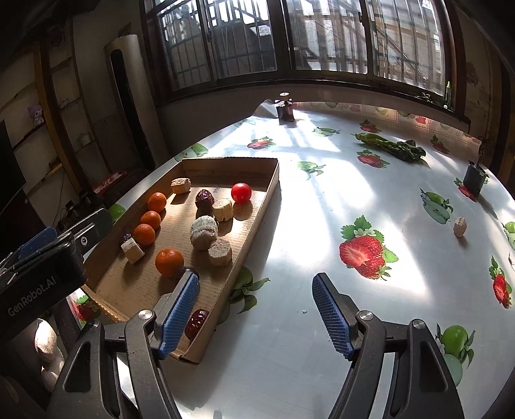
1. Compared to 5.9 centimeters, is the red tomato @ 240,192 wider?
no
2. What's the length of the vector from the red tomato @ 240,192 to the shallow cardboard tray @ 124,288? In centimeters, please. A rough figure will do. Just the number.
20
